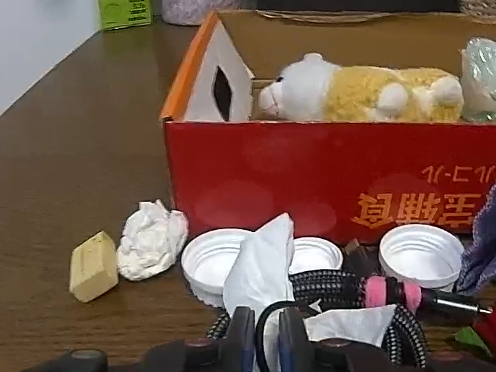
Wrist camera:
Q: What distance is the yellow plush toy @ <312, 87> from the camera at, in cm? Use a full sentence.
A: The range from the camera to the yellow plush toy @ <312, 87> is 32.1 cm.
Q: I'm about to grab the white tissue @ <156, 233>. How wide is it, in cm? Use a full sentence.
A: A grasp on the white tissue @ <156, 233> requires a jaw opening of about 2.9 cm.
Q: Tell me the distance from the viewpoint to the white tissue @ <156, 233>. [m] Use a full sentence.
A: The white tissue @ <156, 233> appears at a camera distance of 0.240 m.
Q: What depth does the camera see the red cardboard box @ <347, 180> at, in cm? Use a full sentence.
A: Looking through the camera, the red cardboard box @ <347, 180> is about 23.3 cm away.
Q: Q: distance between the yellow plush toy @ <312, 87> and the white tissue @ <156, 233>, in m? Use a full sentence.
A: A string stretched from the yellow plush toy @ <312, 87> to the white tissue @ <156, 233> would measure 0.144 m.
